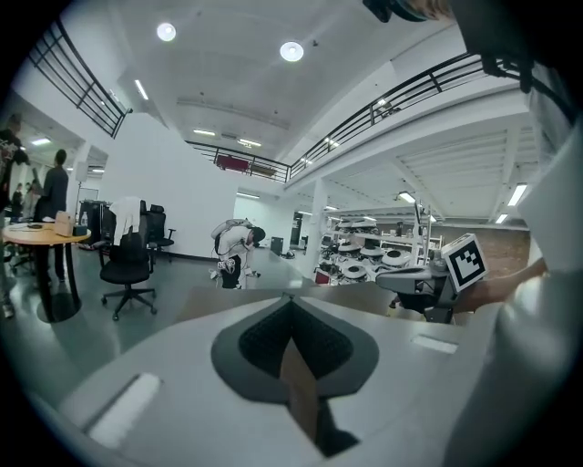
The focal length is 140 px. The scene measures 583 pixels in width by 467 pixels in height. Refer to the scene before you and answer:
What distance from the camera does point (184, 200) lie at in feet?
8.812

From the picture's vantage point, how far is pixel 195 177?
2749 mm

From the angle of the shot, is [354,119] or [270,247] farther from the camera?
[270,247]

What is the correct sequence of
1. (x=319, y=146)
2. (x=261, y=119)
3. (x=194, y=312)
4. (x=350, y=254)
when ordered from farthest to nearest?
(x=261, y=119)
(x=319, y=146)
(x=350, y=254)
(x=194, y=312)

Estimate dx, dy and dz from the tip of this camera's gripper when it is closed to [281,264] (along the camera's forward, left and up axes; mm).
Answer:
(4041, 283, -954)

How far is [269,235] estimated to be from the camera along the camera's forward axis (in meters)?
6.136

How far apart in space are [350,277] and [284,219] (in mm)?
4639

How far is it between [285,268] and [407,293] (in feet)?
12.085

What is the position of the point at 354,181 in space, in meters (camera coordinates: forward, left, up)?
(3.342, -1.692, 1.332)

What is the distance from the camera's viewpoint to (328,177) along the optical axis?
2.935 meters

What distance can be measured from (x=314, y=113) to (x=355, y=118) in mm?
1946

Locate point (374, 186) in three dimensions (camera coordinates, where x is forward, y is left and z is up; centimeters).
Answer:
(333.5, -229.5, 122.5)

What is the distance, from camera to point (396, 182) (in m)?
2.772

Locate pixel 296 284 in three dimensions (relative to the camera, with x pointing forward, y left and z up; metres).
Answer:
(2.740, -0.116, -1.094)

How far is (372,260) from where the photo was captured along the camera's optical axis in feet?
5.834

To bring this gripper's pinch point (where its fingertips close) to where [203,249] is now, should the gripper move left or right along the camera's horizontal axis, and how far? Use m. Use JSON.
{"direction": "left", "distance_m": 2.096}

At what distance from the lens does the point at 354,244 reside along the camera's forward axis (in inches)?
89.59

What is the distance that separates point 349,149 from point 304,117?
137.30 inches

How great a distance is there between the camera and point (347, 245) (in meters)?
2.298

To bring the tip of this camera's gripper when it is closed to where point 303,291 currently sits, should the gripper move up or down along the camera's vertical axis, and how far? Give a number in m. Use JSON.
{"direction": "down", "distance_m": 0.245}

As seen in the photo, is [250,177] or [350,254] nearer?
[350,254]

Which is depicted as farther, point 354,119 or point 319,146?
point 319,146

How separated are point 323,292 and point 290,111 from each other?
643.7cm

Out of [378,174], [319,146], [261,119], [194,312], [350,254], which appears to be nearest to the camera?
[194,312]

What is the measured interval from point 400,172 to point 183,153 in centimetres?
464.1

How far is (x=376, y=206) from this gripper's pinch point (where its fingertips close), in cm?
208.2

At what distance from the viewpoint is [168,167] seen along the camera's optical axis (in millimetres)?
2403
